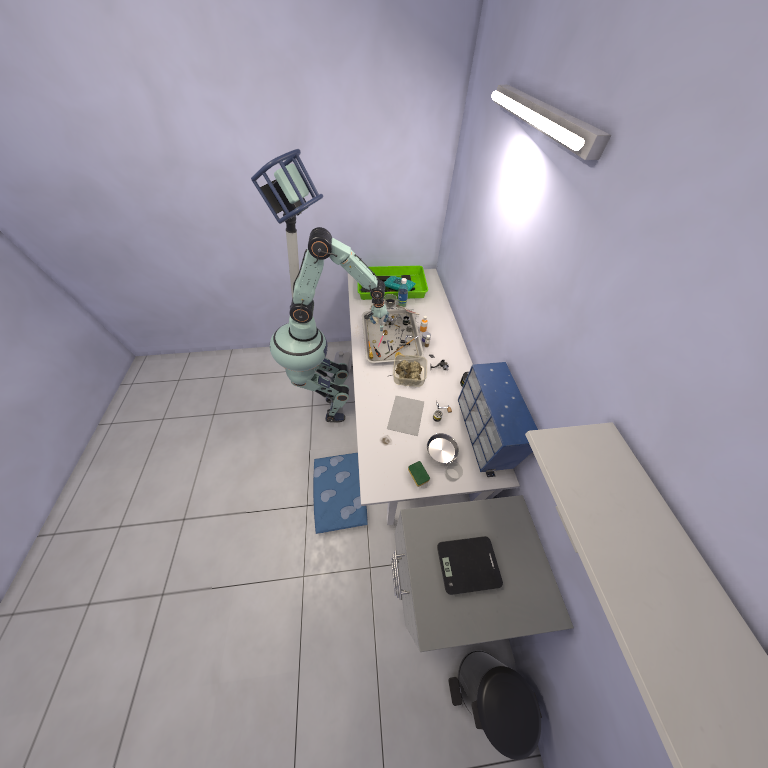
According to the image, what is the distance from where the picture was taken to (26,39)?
1.168m

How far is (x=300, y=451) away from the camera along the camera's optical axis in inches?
83.17

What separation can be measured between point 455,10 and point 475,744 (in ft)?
10.954

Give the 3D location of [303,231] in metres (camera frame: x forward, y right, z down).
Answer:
(1.909, -0.555, -1.052)

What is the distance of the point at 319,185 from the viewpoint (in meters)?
1.703

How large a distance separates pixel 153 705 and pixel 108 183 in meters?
2.763

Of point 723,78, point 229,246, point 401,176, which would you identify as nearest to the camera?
point 723,78

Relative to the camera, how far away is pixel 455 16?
4.076ft

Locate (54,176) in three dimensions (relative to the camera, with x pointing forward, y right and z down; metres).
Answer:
(1.533, -1.825, -1.149)

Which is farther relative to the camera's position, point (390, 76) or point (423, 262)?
point (423, 262)

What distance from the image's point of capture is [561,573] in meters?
1.017

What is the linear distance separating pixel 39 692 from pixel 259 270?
2.613m

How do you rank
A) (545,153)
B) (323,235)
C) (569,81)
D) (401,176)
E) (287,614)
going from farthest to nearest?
(401,176)
(287,614)
(323,235)
(545,153)
(569,81)

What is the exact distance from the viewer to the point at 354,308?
194.6cm

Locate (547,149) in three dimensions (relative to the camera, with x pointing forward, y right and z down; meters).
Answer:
(0.907, 0.536, -0.769)

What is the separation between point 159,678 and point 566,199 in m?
2.724

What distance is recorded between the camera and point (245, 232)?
1.873m

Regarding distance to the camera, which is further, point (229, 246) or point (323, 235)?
point (229, 246)

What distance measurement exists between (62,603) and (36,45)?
274.4 centimetres

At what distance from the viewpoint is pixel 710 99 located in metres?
0.497

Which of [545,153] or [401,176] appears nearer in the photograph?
[545,153]

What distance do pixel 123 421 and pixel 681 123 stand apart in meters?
3.298

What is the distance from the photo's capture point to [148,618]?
1538mm
